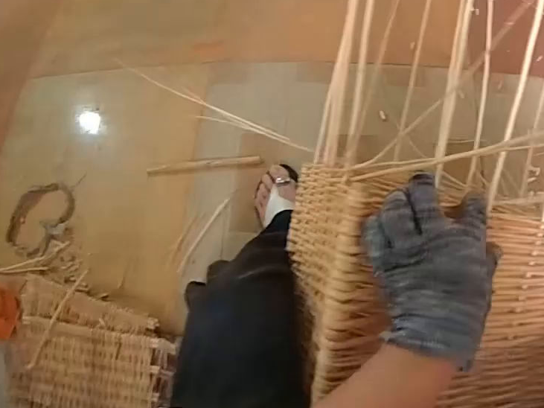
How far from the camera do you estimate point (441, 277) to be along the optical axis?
0.28 meters

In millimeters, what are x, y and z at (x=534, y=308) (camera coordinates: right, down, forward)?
(238, 100, 365)

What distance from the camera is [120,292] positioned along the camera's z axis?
2.781 ft

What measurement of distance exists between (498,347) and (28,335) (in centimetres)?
80.8

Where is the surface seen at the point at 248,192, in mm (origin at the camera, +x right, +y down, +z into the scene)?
(-46, -22, 878)

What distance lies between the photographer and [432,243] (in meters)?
0.29

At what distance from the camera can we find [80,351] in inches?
29.96

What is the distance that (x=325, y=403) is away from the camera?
0.29 meters

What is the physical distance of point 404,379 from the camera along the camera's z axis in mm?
265

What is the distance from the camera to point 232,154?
930 millimetres

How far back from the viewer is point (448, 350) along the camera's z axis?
27.2 centimetres

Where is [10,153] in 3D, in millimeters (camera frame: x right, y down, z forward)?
(-637, -111, 962)

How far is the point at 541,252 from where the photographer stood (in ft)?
1.16
